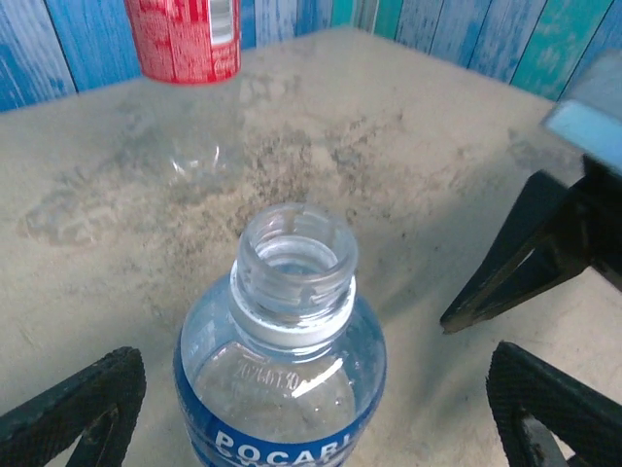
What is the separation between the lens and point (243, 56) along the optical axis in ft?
1.861

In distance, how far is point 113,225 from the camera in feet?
0.970

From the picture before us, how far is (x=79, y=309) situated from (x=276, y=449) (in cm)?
19.4

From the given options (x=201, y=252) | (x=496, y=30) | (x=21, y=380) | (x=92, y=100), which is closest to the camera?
(x=21, y=380)

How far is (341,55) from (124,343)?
548 mm

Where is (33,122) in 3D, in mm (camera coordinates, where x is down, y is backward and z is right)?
(-116, -388, -289)

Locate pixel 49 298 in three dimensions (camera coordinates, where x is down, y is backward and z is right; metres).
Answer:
(0.042, -0.244, -0.171)

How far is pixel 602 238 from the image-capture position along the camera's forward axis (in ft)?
0.564

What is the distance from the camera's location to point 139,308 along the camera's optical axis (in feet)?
0.806

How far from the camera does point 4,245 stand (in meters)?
0.271

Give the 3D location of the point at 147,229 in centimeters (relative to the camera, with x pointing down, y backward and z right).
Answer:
(-0.4, -29.7, -13.0)

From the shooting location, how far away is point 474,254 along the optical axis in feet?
1.027

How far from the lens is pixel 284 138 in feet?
1.355

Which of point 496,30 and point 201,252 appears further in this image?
point 496,30

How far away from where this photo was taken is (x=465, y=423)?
0.214m

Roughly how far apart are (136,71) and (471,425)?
53.5cm

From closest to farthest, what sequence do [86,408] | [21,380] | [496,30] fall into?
[86,408], [21,380], [496,30]

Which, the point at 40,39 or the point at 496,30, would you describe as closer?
the point at 40,39

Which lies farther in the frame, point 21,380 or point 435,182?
point 435,182

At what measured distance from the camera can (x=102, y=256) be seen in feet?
0.897

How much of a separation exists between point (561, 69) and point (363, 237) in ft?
1.685

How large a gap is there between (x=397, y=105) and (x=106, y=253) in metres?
0.390

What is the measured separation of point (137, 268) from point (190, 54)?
5.82 inches
